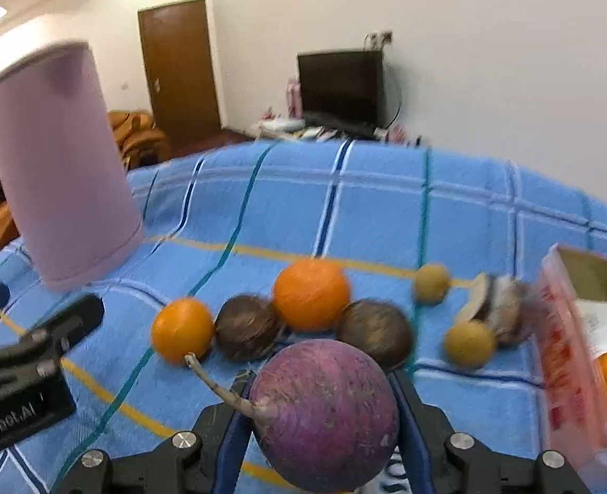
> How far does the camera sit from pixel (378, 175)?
From the lens, pixel (378, 175) is about 27.1 centimetres away.
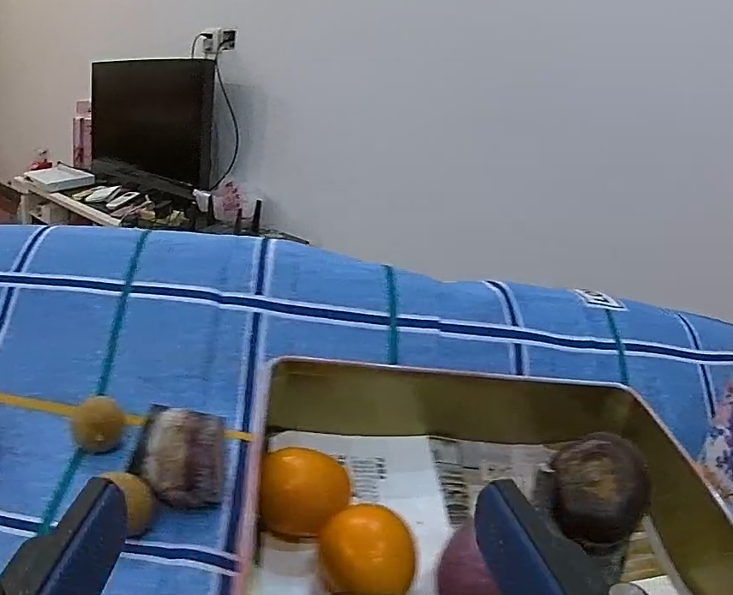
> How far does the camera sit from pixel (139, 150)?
From the lens, pixel (139, 150) is about 180.2 centimetres away.
